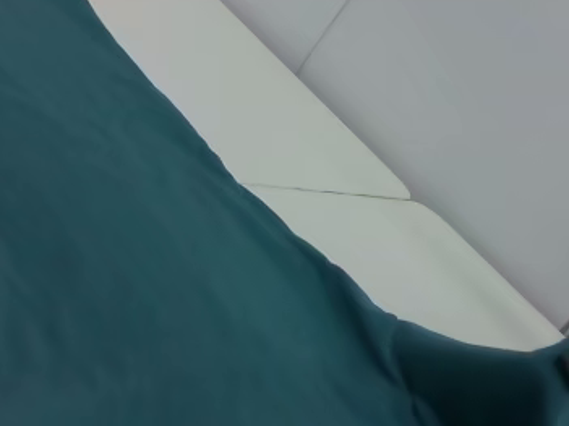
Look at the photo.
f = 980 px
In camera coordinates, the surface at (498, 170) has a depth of 36.3 inches.
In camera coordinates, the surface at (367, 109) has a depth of 39.3 inches.
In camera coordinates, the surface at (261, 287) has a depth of 22.7 inches.
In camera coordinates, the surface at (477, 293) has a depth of 32.6 inches.
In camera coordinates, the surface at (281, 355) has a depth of 20.7 inches.
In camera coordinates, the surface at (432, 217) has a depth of 36.4 inches.
